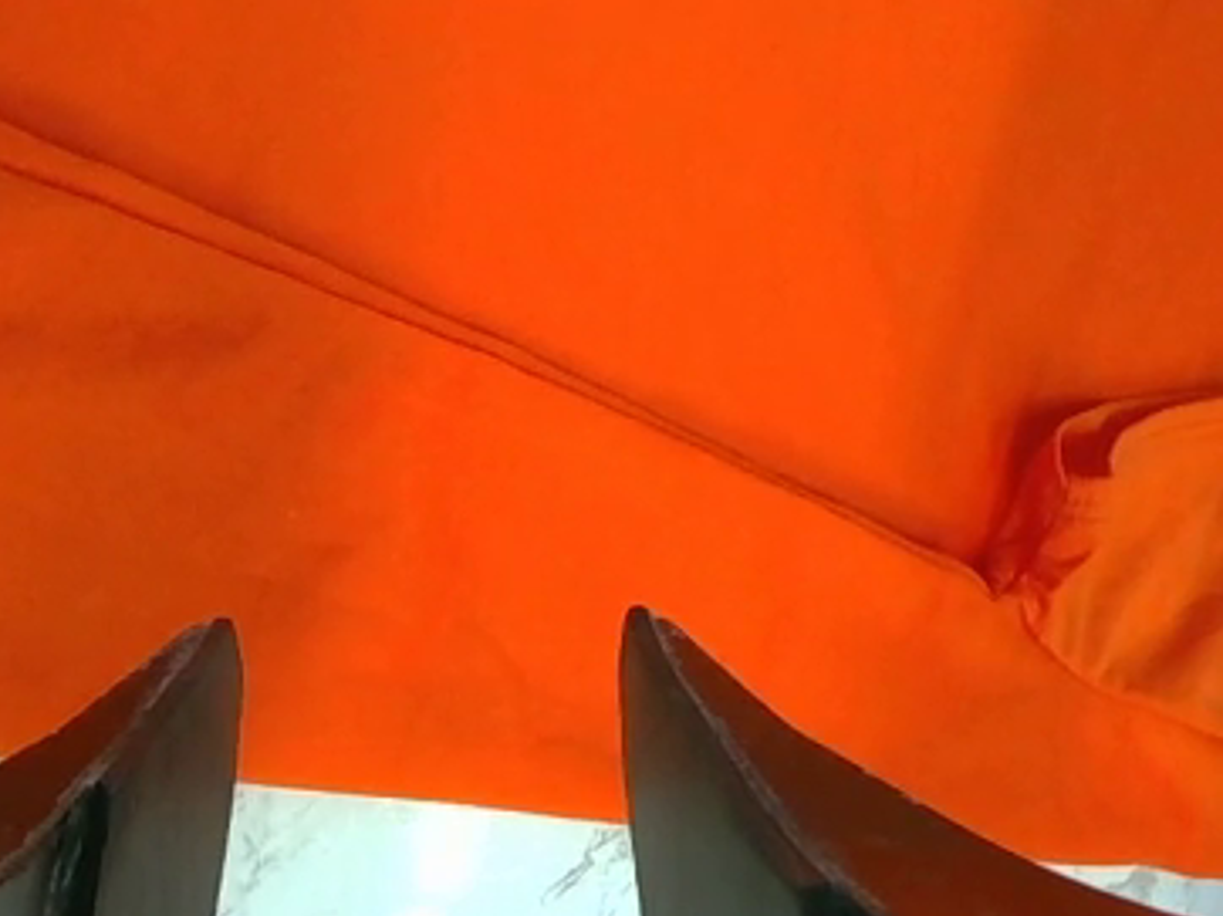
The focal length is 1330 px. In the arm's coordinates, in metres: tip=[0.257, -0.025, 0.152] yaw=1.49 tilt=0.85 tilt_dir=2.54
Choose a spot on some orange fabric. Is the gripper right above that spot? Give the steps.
Orange fabric: at (413, 167)
Spot straight below the gripper: (93, 474)
Offset right in the image ≈ 0.074 m
Offset up in the image ≈ 0.062 m
Image right, in the arm's axes = (cos(yaw), sin(yaw)) = (cos(1.49), sin(1.49)) = (0.081, 0.997)
Image up, in the arm's axes = (-sin(yaw), cos(yaw)) = (-0.997, 0.081)
Move = offset right × image right + offset up × image up = 0.074 × (0.081, 0.997) + 0.062 × (-0.997, 0.081) = (-0.056, 0.079) m
New position = tip + move = (0.257, -0.025) + (-0.056, 0.079) = (0.201, 0.054) m
Length of the move = √((-0.056)² + 0.079²) = 0.097 m
Lined up (within 0.02 m)? 0.097 ≥ 0.02, so no
